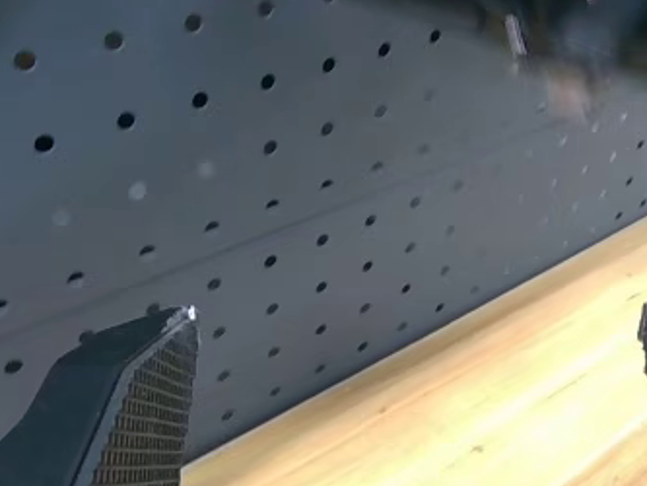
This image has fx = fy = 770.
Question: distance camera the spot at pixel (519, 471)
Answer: 0.32 m

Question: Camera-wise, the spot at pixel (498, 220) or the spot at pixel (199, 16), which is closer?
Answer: The spot at pixel (199, 16)

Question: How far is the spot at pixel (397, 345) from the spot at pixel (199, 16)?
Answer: 0.21 m

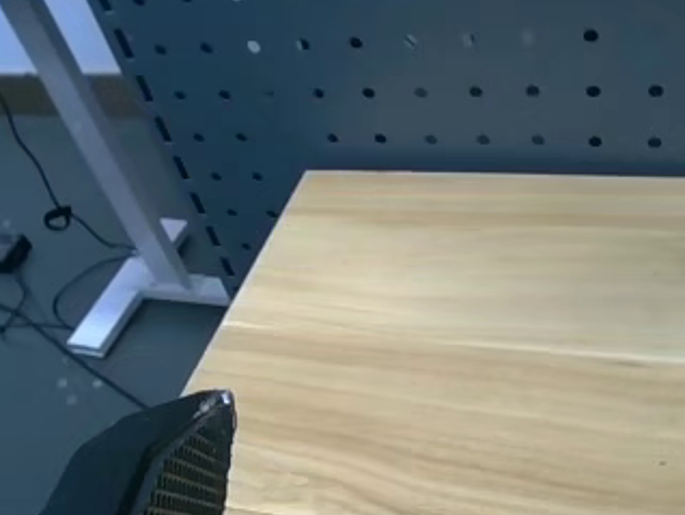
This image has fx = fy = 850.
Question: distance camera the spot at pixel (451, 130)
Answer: 0.40 m

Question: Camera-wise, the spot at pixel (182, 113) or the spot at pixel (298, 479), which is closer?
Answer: The spot at pixel (298, 479)

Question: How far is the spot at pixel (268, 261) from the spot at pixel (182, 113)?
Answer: 0.11 m

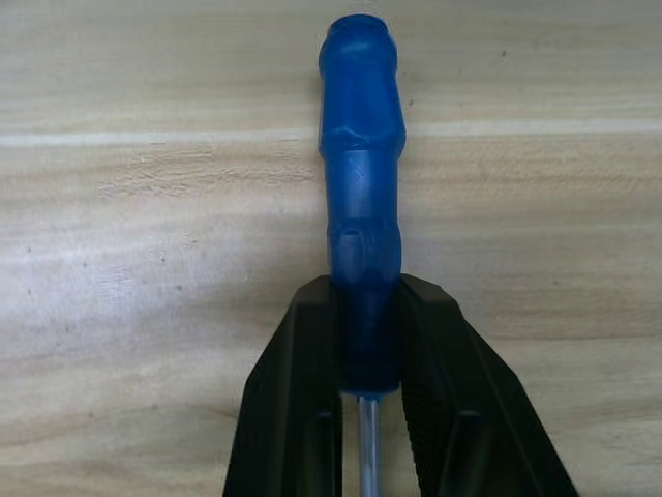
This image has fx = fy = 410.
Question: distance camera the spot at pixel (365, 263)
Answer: 0.09 m

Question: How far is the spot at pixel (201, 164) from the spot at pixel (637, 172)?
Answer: 0.12 m

